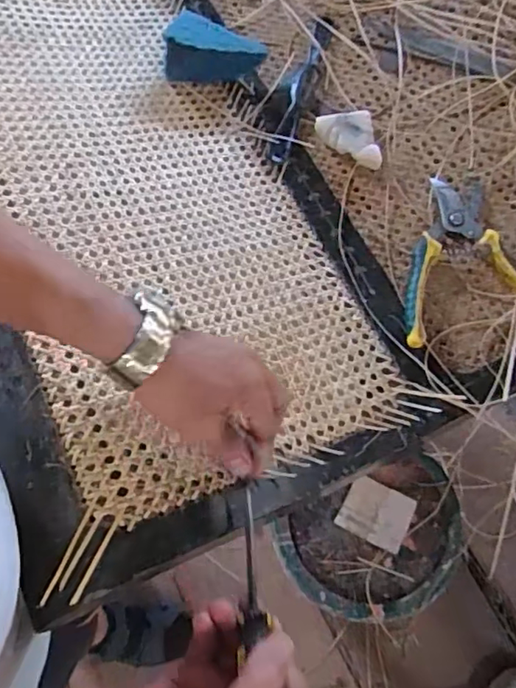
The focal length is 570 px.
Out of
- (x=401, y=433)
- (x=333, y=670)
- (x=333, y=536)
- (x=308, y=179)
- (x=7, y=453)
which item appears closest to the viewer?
(x=7, y=453)

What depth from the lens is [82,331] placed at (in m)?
0.352

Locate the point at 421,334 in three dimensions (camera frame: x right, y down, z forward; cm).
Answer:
(15.2, -0.9, 52.9)

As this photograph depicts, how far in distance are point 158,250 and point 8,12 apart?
13.28 inches

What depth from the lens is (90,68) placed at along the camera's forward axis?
0.607 m

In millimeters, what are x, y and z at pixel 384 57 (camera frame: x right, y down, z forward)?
(146, -333, 658)

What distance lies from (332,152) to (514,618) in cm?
102.8

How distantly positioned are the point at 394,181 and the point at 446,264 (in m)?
0.109

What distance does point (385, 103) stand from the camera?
2.090 ft

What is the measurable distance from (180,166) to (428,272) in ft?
0.890

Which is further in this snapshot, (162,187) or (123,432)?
(162,187)

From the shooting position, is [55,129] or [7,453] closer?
[7,453]

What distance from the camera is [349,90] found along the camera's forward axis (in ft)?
2.126

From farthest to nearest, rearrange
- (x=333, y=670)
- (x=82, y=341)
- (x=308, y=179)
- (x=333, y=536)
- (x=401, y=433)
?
(x=333, y=670) → (x=333, y=536) → (x=308, y=179) → (x=401, y=433) → (x=82, y=341)

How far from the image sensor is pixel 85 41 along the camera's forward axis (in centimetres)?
62.8

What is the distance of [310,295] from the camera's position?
0.557 metres

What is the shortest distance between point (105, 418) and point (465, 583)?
1056 millimetres

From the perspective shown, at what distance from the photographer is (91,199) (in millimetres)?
516

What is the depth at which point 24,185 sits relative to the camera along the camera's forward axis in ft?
1.615

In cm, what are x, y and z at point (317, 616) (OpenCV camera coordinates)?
(11.7, 54.0, 112.4)

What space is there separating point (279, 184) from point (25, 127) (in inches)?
10.17

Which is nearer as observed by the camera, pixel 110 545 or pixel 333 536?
pixel 110 545

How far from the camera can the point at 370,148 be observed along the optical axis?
600 millimetres
